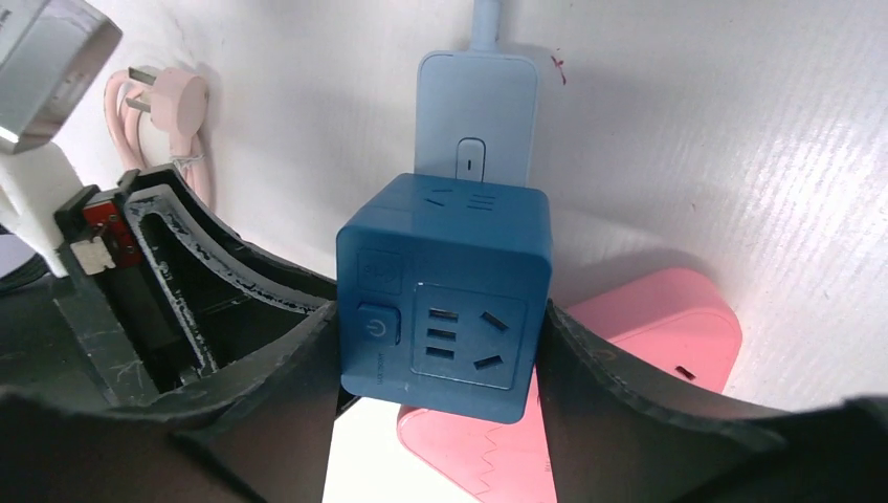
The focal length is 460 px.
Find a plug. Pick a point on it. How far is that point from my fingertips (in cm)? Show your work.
Where the fingertips would meet: at (436, 303), depth ≈ 14.9 cm
Plug: at (445, 243), depth ≈ 11.8 cm
Forward = object depth − fingertip depth = 11.8 − 14.9 = -3.1 cm
Right of the fingertips ≈ 0.3 cm
Down from the fingertips ≈ -1.9 cm
Distance = √(forward² + right² + down²) = √((-3.1)² + 0.3² + (-1.9)²) = 3.6 cm
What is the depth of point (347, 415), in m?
0.302
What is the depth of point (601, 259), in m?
0.188
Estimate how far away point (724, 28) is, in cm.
14.6
